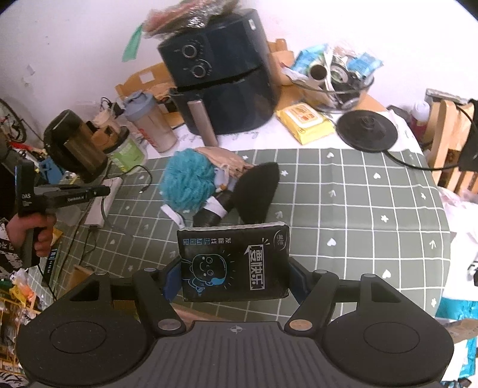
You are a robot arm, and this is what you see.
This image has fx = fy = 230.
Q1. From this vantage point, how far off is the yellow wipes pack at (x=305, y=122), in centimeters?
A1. 45.8 centimeters

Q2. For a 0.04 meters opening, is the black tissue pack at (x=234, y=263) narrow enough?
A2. nope

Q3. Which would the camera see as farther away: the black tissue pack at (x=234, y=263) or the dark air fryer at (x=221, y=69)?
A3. the dark air fryer

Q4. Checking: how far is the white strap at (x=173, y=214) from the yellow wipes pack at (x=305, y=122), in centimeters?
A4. 35.1 centimeters

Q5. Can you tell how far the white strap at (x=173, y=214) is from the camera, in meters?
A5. 0.464 meters

